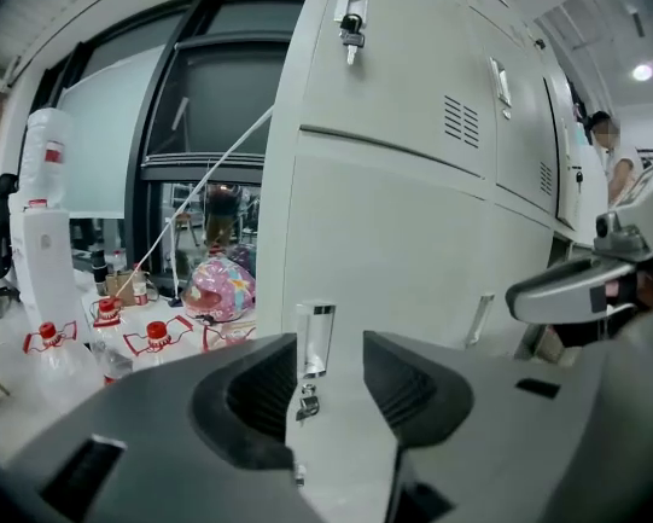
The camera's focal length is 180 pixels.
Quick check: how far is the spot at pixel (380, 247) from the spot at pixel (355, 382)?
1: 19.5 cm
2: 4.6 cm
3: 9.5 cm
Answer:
1
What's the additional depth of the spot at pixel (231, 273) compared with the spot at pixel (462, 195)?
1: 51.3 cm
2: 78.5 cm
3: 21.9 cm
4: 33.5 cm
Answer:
1
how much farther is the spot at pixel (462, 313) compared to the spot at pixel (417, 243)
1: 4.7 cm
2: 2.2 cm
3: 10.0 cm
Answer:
1
